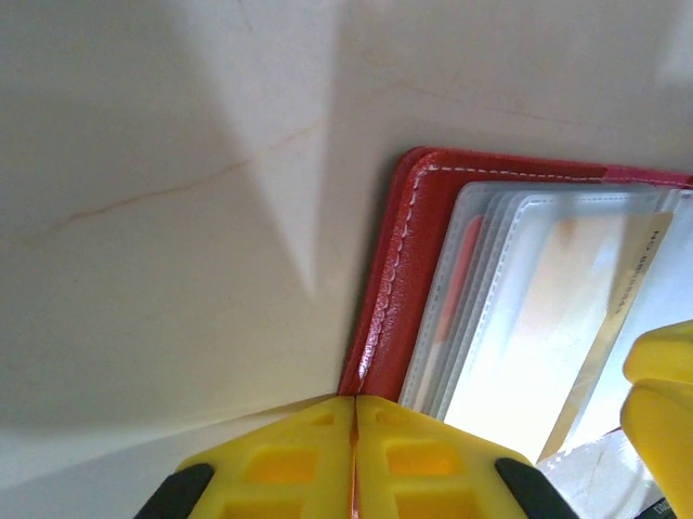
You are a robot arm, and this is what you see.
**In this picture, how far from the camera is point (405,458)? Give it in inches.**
2.8 in, roughly.

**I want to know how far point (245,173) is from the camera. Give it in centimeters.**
The depth is 6.0 cm.

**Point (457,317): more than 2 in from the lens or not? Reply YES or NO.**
YES

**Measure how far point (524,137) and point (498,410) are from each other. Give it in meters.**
That's roughly 0.069 m.

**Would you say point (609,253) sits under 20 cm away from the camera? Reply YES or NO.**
YES

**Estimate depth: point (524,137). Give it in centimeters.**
Roughly 8.5 cm from the viewpoint.

